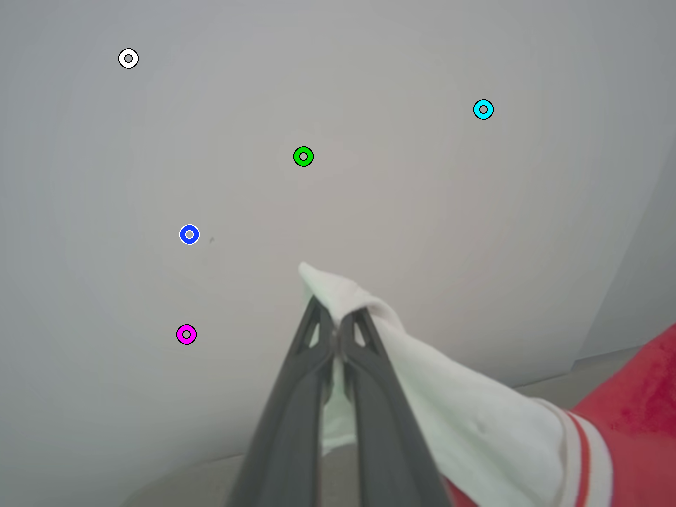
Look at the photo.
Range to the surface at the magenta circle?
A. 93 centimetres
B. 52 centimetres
B. 52 centimetres
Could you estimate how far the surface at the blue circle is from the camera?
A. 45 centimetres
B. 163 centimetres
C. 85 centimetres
A. 45 centimetres
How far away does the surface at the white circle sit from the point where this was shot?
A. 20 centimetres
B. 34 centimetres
B. 34 centimetres
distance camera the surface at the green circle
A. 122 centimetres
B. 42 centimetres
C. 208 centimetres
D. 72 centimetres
B. 42 centimetres
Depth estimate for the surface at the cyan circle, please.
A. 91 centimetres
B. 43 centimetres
B. 43 centimetres
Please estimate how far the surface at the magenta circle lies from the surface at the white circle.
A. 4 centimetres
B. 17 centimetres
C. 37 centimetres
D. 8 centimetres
C. 37 centimetres
